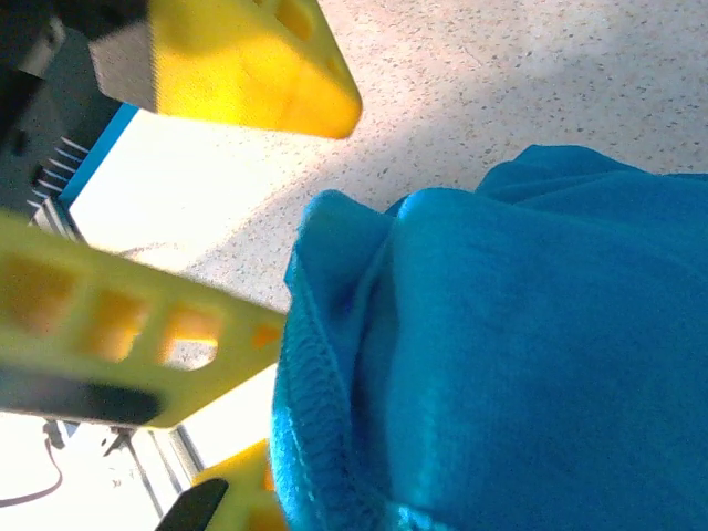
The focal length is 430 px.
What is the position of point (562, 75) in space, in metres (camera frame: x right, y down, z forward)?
(0.151, -0.142, 0.314)

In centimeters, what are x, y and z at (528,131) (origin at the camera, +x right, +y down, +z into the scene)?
(12.6, -10.2, 31.5)

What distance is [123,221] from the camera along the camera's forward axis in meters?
0.534

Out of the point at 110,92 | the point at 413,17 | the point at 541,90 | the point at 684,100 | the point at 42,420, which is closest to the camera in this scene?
the point at 110,92

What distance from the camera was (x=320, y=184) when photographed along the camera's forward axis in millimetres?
397

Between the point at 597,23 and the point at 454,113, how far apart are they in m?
0.116

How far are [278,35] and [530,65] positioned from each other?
0.951 ft

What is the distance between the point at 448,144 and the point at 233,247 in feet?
0.741

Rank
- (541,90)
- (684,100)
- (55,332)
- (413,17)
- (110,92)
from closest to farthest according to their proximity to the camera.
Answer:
(55,332), (110,92), (684,100), (541,90), (413,17)

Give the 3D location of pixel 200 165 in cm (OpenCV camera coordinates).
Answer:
(-17.5, -11.8, 48.9)

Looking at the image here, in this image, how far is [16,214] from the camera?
4.22 inches

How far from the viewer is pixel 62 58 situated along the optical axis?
0.561m

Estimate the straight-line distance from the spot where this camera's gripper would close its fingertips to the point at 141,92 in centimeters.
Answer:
11.2

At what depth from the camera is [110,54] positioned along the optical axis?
4.50 inches

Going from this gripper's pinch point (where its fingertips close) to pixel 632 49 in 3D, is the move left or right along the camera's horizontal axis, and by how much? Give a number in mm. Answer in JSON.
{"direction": "right", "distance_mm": 189}

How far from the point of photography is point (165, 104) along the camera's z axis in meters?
0.128

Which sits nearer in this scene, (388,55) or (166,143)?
(388,55)

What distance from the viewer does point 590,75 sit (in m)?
0.304

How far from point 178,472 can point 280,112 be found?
378mm

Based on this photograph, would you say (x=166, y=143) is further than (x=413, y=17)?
Yes

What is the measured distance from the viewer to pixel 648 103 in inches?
11.06

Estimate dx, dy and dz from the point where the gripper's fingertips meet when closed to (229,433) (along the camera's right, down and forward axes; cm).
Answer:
(-11.1, 10.7, 28.1)

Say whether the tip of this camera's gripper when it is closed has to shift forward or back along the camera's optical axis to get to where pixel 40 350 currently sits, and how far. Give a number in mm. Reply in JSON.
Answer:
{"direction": "back", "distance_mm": 32}

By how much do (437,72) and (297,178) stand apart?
15.6 cm

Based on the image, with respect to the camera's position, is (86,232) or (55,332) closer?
(55,332)

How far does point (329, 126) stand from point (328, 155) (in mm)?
285

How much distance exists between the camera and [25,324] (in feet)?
0.199
